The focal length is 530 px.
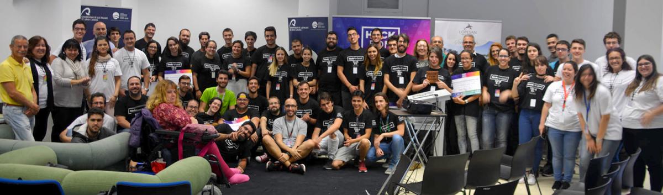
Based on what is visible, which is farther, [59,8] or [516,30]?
[516,30]

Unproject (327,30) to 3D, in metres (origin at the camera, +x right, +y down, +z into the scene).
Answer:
(-0.06, -1.00, 7.99)

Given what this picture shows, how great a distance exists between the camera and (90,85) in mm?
5789

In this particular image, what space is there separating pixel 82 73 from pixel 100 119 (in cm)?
114

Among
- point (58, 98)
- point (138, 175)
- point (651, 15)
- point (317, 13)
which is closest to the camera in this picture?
point (138, 175)

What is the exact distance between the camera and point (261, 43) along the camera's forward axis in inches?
374

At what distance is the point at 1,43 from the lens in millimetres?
7078

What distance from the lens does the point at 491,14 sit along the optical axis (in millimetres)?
9734

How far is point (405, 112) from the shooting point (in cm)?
470

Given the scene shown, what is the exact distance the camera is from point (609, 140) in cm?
454

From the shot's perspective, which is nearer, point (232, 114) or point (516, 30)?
point (232, 114)

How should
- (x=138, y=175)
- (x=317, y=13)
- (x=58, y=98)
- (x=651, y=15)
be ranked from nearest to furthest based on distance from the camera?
(x=138, y=175)
(x=58, y=98)
(x=651, y=15)
(x=317, y=13)

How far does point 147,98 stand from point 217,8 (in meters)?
3.89

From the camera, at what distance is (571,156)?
4984mm

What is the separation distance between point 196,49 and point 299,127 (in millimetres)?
3998

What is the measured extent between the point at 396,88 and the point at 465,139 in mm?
1011

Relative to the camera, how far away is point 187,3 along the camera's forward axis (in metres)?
9.37

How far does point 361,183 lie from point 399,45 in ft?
6.54

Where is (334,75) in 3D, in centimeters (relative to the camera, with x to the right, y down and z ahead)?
(4, -28, 686)

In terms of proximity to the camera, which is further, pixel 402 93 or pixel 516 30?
pixel 516 30

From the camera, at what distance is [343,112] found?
6.22m

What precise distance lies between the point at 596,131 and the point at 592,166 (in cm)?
149

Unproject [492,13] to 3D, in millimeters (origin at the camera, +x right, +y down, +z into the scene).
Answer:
(2936, -1536, 9727)
